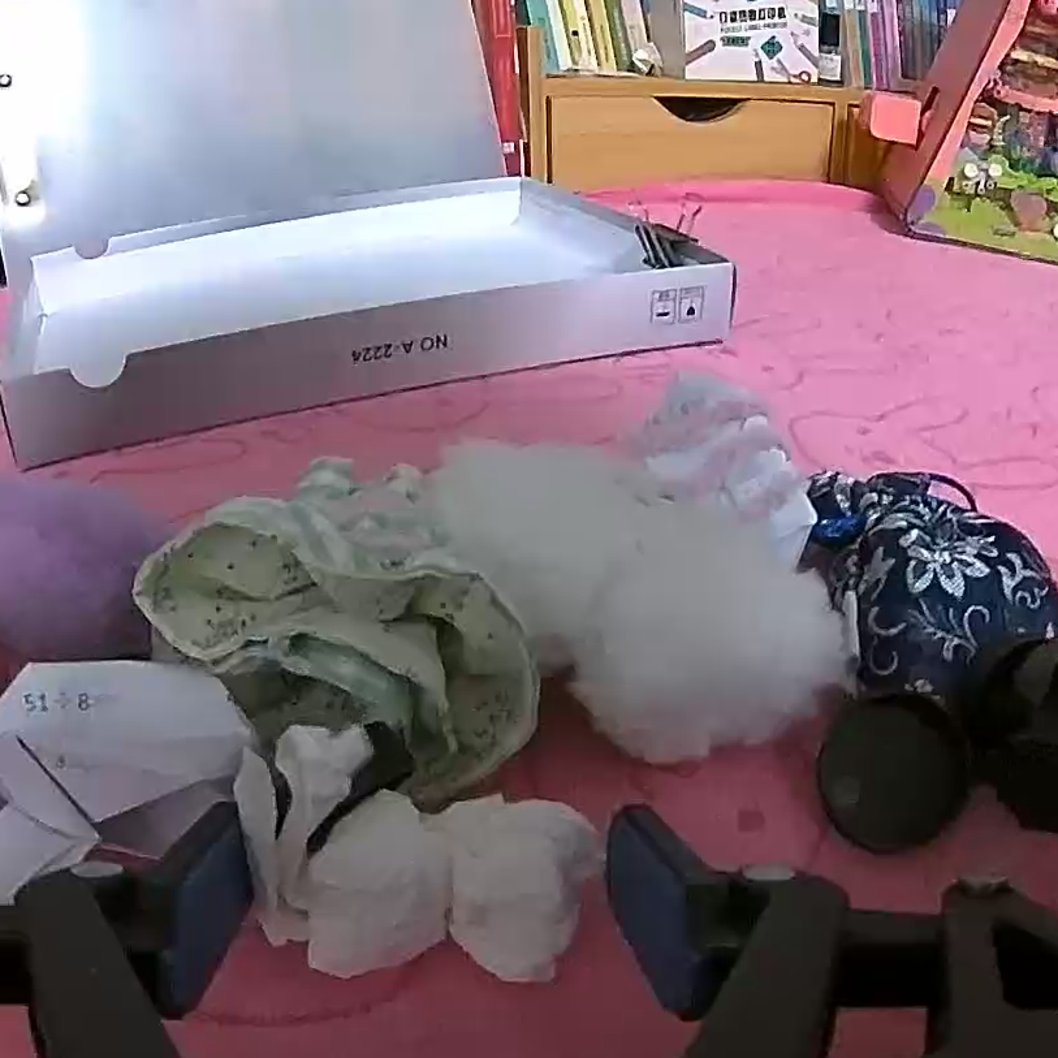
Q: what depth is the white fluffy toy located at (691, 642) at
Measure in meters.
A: 0.182 m
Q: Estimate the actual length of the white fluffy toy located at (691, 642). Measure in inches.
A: 3.3 in
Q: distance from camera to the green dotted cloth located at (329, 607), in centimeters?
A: 17.8 cm
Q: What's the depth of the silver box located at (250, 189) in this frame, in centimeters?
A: 55.1 cm
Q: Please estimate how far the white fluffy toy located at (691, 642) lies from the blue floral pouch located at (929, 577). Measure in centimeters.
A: 6.9 cm
